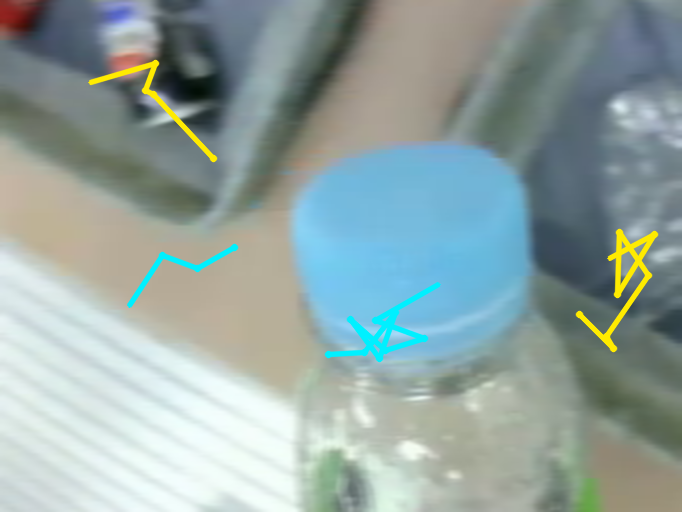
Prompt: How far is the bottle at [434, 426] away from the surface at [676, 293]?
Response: 34.9 centimetres.

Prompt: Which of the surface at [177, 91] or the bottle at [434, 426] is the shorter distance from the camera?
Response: The bottle at [434, 426].

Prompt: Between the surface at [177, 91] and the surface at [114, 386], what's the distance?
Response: 38.2 centimetres.

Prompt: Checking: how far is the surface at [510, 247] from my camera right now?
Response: 9.3 centimetres.

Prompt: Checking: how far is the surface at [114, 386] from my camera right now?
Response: 70.3 centimetres.

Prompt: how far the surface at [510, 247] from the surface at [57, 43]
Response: 45.0 centimetres.

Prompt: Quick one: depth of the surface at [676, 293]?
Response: 40.3 centimetres.

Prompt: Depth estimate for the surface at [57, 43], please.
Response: 46.9 centimetres.

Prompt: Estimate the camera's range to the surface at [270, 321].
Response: 48.5 centimetres.

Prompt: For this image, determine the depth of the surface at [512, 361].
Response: 10.2 centimetres.

